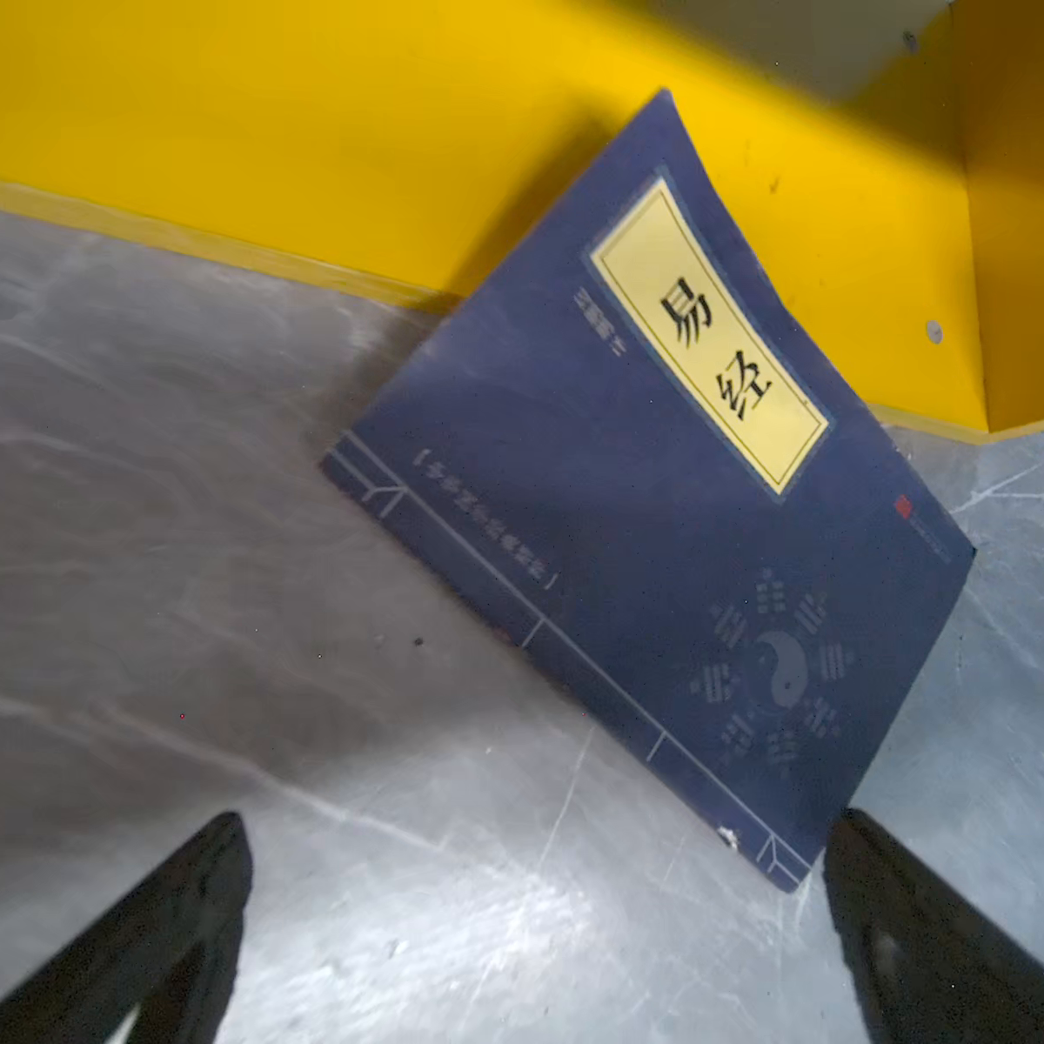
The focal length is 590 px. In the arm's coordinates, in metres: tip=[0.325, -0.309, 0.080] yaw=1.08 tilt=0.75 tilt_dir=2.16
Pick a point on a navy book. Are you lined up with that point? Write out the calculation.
Navy book: at (650, 505)
Going straight down, the gripper lands at: (434, 766)
Gap right in the image ≈ 0.056 m
Gap up in the image ≈ 0.065 m
Image right, in the arm's axes = (cos(yaw), sin(yaw)) = (cos(1.08), sin(1.08)) = (0.471, 0.882)
Image up, in the arm's axes = (-sin(yaw), cos(yaw)) = (-0.882, 0.471)
Move = gap right × image right + gap up × image up = 0.056 × (0.471, 0.882) + 0.065 × (-0.882, 0.471) = (-0.031, 0.080) m
New position = tip + move = (0.325, -0.309) + (-0.031, 0.080) = (0.294, -0.229) m
Distance to move = √((-0.031)² + 0.080²) = 0.086 m
Lined up (within 0.02 m)? 0.086 ≥ 0.02, so no
